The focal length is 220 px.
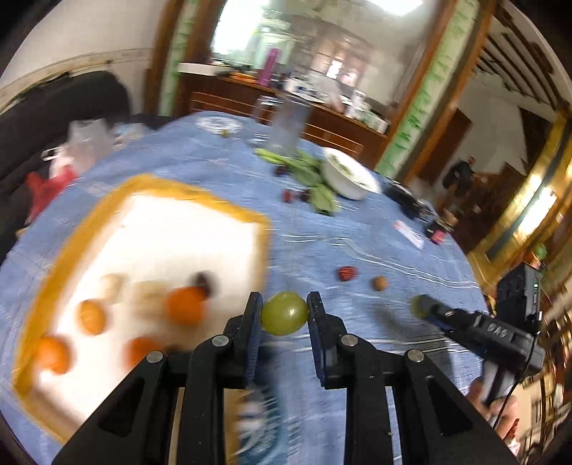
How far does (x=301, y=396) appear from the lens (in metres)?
0.163

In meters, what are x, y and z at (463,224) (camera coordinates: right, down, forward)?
(2.689, -0.249, 2.488)

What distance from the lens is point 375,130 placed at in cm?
99.5

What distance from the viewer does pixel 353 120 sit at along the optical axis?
975 mm

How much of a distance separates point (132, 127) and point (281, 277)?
3.210 feet

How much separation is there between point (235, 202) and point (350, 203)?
0.251m

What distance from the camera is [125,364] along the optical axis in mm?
129

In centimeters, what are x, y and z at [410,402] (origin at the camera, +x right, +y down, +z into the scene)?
(4.1, 5.3, 4.8)

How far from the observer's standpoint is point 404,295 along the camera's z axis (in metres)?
0.310

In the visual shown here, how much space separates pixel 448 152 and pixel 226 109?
15.847 ft

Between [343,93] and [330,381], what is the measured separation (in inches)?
50.22

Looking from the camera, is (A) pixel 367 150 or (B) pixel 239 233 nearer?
(B) pixel 239 233

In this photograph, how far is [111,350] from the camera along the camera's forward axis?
13.0 cm

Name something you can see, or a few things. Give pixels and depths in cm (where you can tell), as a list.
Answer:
- green round fruit (285, 315): 12.1 cm
- white bowl (349, 177)
- clear jar (288, 129)

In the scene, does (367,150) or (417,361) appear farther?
(367,150)

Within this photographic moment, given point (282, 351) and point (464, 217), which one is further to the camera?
point (464, 217)

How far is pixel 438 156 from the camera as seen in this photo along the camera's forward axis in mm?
3692

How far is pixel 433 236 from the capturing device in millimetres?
485
